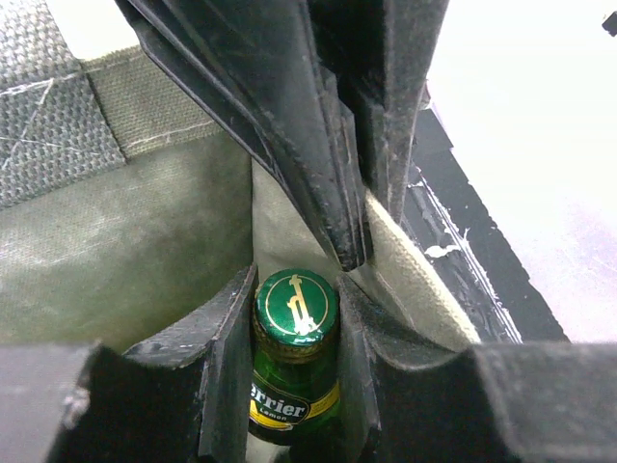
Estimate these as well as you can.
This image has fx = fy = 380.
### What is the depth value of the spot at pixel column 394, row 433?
6.2cm, roughly.

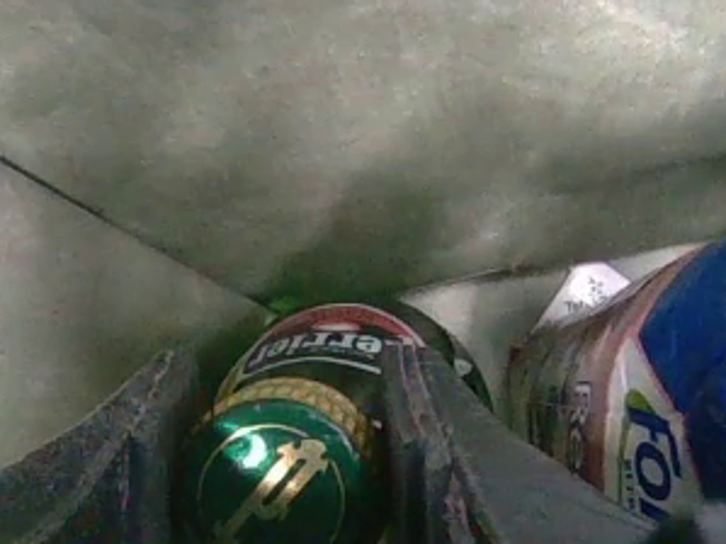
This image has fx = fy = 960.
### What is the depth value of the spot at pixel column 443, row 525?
8.0cm, roughly.

